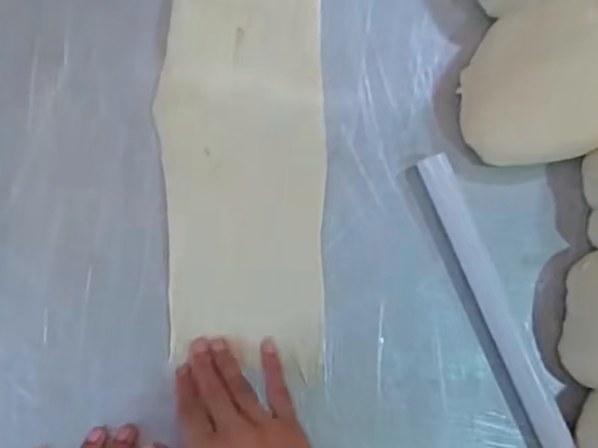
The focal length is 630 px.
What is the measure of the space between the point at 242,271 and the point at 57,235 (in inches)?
5.34

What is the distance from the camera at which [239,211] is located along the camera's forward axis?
459mm

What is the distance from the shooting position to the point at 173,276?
445mm

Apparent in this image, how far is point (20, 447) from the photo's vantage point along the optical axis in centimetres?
40.6

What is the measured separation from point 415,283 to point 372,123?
0.126 meters

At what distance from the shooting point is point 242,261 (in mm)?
455

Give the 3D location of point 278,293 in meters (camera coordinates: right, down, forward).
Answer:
(-0.017, 0.051, 0.458)

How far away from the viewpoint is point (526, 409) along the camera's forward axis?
48.5 cm

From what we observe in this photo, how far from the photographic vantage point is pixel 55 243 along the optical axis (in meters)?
0.435

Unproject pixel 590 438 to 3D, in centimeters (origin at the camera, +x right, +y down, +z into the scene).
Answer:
(22.0, 16.5, 49.2)

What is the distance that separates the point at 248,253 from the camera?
45.7 cm

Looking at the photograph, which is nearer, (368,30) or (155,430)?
(155,430)

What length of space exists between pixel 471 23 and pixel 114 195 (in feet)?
0.990

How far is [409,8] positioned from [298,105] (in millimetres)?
121

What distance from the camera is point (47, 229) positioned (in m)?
0.435

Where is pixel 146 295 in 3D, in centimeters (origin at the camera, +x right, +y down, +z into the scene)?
(-11.1, 5.2, 44.2)

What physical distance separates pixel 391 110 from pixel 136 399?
0.948 ft

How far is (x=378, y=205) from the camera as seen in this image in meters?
0.485

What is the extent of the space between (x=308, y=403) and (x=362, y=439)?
0.166 ft

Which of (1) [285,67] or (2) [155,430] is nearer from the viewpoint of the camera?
(2) [155,430]

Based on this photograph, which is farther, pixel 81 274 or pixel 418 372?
pixel 418 372
